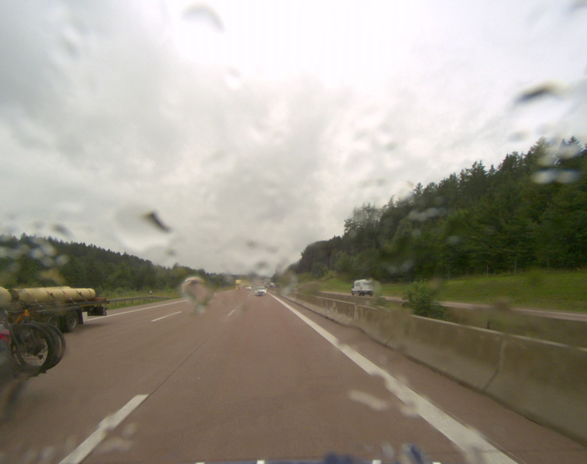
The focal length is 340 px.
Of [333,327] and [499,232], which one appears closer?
[333,327]

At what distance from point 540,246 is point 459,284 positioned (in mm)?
9973

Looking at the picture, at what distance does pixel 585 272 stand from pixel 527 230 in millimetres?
13111

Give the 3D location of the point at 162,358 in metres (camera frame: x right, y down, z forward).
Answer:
(-3.16, 3.01, 7.58)

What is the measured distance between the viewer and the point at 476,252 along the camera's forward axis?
54.5 meters

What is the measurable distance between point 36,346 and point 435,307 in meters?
9.73

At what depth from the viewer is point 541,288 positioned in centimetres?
3579

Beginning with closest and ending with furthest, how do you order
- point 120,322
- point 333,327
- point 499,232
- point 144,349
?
1. point 144,349
2. point 333,327
3. point 120,322
4. point 499,232

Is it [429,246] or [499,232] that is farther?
[429,246]

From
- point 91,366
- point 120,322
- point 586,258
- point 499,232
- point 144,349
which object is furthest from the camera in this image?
point 499,232

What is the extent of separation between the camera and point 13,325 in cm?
436

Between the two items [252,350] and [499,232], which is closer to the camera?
[252,350]

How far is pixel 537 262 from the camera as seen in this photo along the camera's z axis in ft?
151

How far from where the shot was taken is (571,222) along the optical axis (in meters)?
40.3

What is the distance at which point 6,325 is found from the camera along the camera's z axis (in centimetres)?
429

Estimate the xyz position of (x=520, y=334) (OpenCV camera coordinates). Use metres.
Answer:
(4.47, 2.09, 7.08)

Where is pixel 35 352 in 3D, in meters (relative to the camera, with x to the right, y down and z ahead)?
(-3.76, 1.73, 4.42)

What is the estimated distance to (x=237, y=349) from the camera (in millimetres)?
8625

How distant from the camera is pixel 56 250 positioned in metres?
70.9

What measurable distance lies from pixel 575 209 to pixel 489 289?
466 inches

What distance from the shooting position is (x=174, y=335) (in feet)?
36.9

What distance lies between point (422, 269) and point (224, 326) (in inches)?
2691

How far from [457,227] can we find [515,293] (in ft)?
90.2
